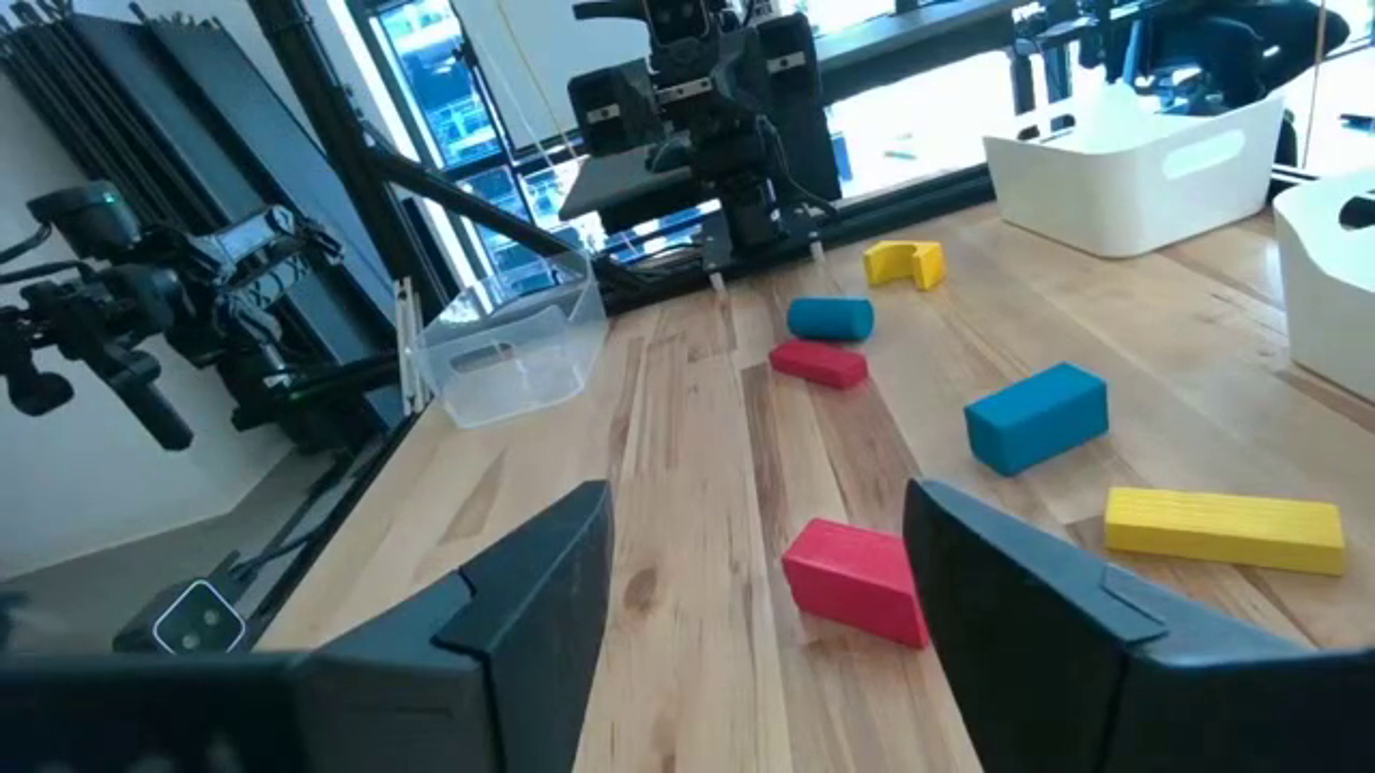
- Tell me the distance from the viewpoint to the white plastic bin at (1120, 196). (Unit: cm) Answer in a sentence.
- The distance between the lens and the white plastic bin at (1120, 196) is 47.9 cm.
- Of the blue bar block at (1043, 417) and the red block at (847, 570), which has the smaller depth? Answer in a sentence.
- In the comparison between the blue bar block at (1043, 417) and the red block at (847, 570), the closer to the camera is the red block.
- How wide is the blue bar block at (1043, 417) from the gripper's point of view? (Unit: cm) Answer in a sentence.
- The true width of the blue bar block at (1043, 417) is 3.9 cm.
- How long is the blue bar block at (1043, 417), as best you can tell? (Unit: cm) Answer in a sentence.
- At its longest, the blue bar block at (1043, 417) measures roughly 6.8 cm.
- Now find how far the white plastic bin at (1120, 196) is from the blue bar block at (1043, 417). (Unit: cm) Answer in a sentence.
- As the crow flies, the blue bar block at (1043, 417) to the white plastic bin at (1120, 196) is 24.4 cm.
